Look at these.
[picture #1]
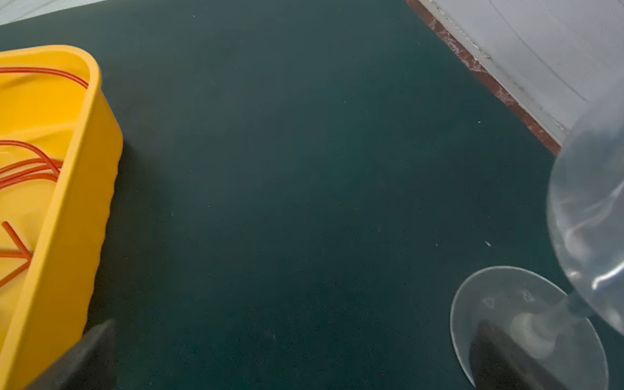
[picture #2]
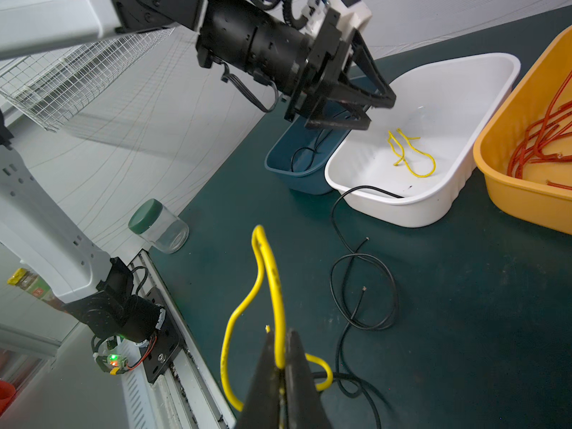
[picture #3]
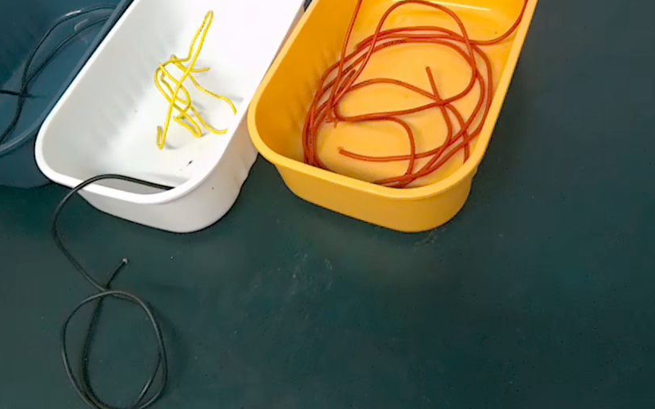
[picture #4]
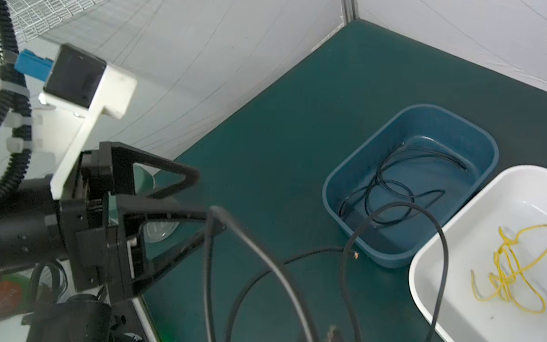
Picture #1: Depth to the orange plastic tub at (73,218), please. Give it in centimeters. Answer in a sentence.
The orange plastic tub at (73,218) lies at roughly 18.1 cm from the camera.
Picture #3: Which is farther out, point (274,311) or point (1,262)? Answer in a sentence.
From the camera's viewpoint, the farther of point (274,311) and point (1,262) is point (1,262).
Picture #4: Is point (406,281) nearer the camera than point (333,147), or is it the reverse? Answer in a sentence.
Between point (406,281) and point (333,147), the lens is nearest to point (406,281).
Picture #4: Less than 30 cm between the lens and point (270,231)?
No
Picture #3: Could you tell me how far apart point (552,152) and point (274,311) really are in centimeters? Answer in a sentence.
The segment joining point (552,152) and point (274,311) has a length of 21.9 cm.
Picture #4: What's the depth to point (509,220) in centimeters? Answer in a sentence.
Along the camera's viewing axis, point (509,220) is 39.1 cm out.
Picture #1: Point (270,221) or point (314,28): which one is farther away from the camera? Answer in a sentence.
Of the two, point (270,221) and point (314,28), the farther is point (314,28).
